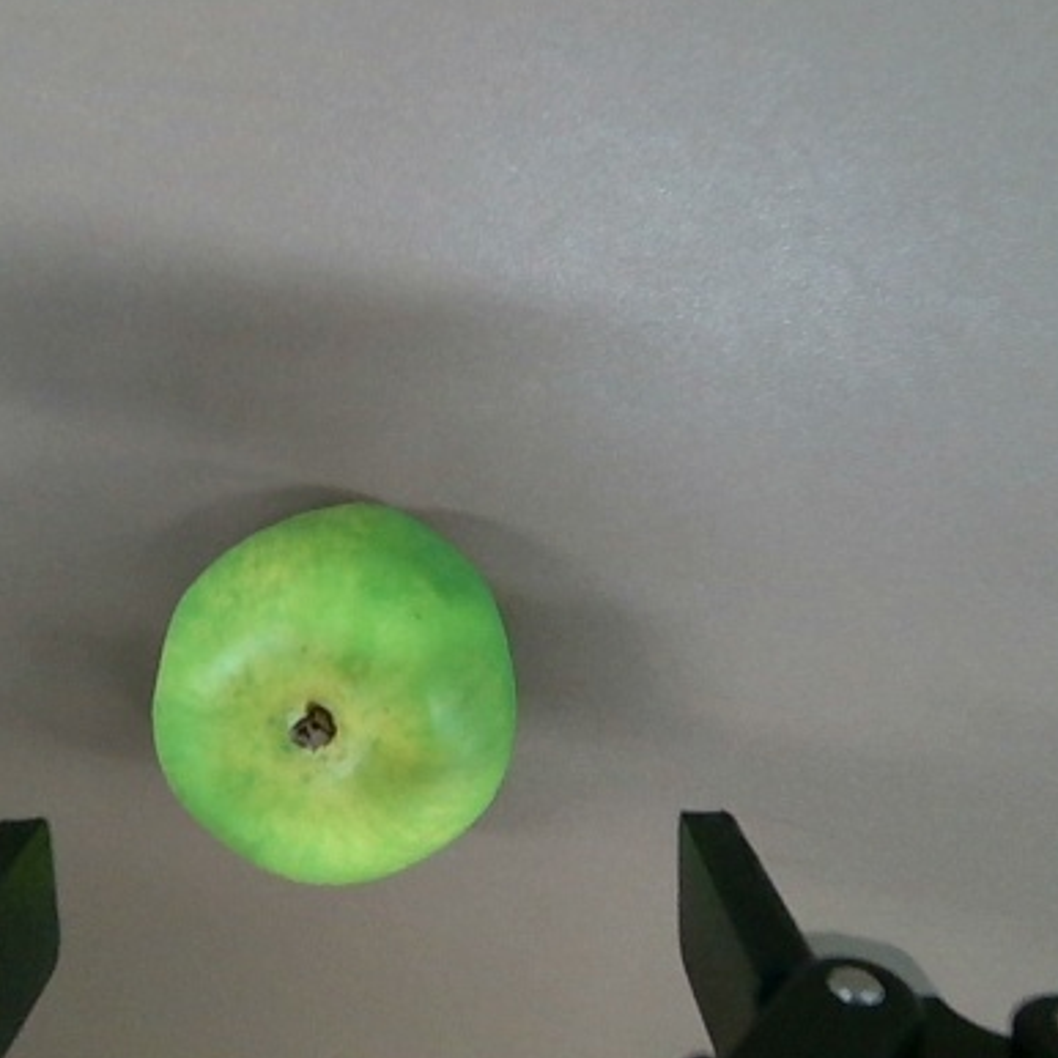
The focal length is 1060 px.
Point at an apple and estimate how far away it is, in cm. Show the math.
Pixel: (335, 678)
Edge pixels: (292, 518), (373, 879)
Apparent size = √((373 − 292)² + (879 − 518)²) = 370 px
Real size ≈ 7.3 cm
Distance = focal length × real size / apparent size = 1060 × 7.3 / 370 = 20.9 cm
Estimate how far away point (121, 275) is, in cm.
25.3
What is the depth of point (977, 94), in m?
0.240
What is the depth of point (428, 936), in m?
0.274
